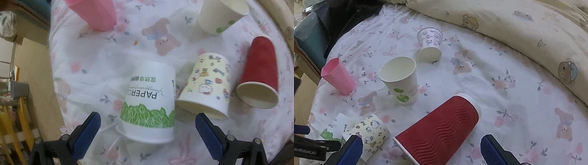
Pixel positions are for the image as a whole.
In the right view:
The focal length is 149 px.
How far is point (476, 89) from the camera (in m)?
0.287
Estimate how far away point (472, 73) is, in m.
0.312
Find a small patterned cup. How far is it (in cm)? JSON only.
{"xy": [430, 43], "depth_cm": 33.2}
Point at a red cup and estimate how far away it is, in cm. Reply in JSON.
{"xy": [439, 134], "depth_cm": 18.6}
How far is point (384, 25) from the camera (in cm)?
54.6
